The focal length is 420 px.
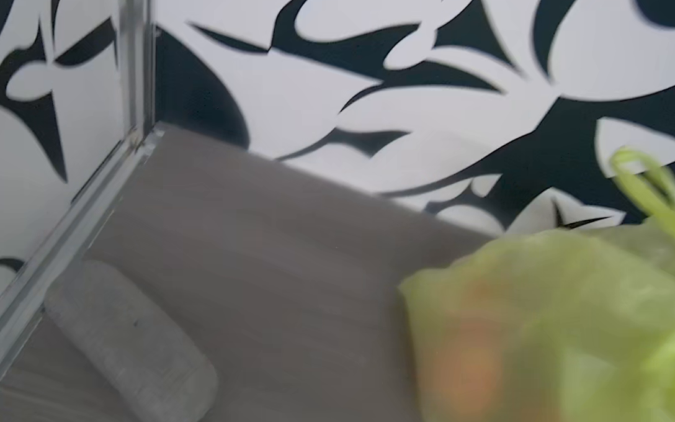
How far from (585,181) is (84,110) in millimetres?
604

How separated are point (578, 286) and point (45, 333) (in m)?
0.397

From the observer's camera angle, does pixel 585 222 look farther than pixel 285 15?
Yes

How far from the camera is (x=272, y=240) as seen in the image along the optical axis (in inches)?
18.31

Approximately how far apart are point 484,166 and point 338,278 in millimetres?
245

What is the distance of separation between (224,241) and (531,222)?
0.421 m

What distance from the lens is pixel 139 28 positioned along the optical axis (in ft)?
1.459

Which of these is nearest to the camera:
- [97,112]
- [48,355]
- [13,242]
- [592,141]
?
[48,355]

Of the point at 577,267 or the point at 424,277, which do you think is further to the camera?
the point at 424,277

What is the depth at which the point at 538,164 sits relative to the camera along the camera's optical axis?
0.567 meters

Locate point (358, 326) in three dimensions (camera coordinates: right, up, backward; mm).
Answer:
(18, -109, -421)

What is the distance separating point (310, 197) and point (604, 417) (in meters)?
0.370

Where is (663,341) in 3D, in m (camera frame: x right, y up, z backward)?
(0.172, -0.067, -0.252)

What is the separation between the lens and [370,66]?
1.631 ft

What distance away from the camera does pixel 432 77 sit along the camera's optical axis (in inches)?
19.84

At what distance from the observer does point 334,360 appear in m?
0.388

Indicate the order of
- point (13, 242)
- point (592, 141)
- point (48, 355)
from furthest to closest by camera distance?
1. point (592, 141)
2. point (13, 242)
3. point (48, 355)

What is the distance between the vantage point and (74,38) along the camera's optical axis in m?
0.376

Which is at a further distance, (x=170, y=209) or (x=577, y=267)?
(x=170, y=209)

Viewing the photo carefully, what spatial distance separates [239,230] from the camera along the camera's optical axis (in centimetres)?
45.8

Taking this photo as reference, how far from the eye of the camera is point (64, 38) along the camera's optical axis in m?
0.363

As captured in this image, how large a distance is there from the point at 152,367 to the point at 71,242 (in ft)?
0.576

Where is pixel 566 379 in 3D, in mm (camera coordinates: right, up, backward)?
(127, -91, -258)
